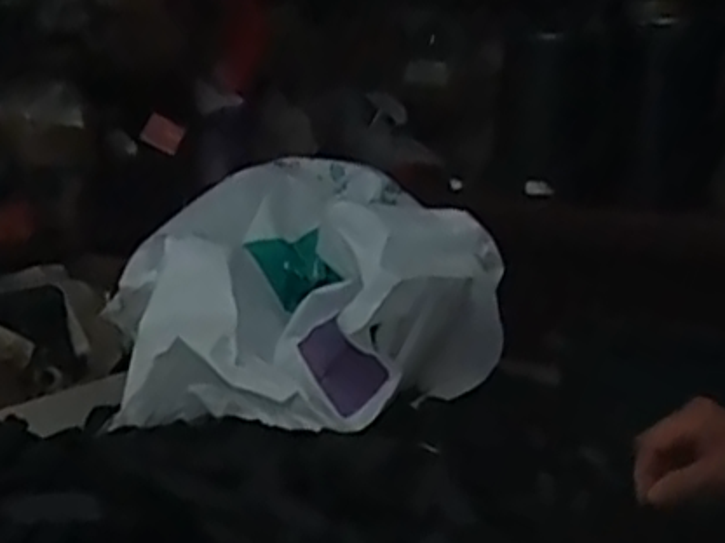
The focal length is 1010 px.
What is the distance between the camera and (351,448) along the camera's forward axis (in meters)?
0.746

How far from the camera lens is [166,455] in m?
0.659

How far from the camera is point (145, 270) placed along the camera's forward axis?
981 millimetres

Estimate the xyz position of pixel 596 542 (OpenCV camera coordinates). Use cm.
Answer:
(17.9, 20.7, 76.6)

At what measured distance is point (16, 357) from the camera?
2339 millimetres

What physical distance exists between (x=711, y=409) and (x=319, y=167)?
464mm

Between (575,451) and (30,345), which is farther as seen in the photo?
(30,345)

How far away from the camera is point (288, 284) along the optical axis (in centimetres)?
91.1

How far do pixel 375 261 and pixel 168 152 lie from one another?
2043 millimetres

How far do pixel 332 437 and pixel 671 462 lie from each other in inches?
9.98

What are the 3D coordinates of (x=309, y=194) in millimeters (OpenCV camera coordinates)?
(-53, -77, 999)

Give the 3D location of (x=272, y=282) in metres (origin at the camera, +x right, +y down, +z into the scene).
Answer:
(-0.080, 0.010, 0.894)

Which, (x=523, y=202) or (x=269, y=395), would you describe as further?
(x=523, y=202)

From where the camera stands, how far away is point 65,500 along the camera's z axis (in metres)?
0.611

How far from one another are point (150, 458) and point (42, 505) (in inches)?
2.88

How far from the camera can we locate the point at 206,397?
0.814 m

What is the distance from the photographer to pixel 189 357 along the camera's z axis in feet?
2.594

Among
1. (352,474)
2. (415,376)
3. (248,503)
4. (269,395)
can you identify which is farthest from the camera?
(415,376)

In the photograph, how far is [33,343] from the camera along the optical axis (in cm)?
237.1

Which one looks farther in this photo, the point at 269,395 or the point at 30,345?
the point at 30,345

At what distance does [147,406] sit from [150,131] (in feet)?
6.619

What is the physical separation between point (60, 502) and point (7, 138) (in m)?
1.951

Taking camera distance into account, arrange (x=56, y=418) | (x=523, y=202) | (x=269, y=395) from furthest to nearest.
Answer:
(x=523, y=202) → (x=56, y=418) → (x=269, y=395)
